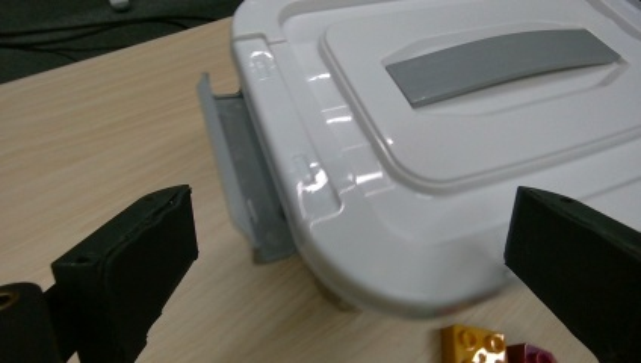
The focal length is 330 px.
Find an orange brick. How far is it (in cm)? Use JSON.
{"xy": [472, 342], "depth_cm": 19.3}
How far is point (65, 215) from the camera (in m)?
0.232
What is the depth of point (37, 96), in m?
0.288
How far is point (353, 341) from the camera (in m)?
0.206
